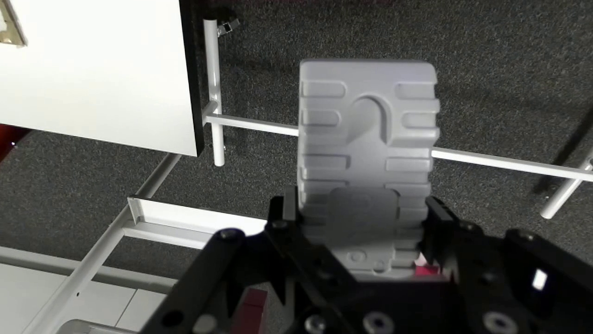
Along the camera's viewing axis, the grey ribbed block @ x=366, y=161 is 13.5 cm out.
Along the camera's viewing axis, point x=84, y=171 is 158.0 cm out.
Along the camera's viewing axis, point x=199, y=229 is 63.5 cm out.
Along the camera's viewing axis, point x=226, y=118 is 100.7 cm out.
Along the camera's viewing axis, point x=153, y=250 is 190.9 cm out.
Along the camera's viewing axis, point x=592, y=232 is 133.8 cm out.
